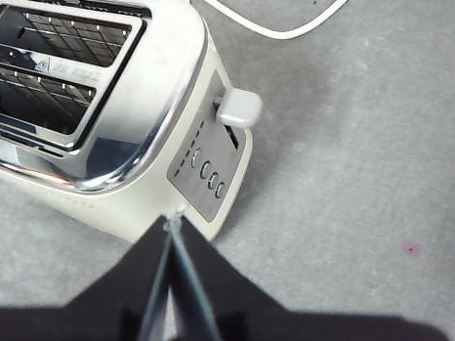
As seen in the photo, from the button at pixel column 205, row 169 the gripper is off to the left.
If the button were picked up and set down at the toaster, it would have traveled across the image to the left.
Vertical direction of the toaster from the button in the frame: up
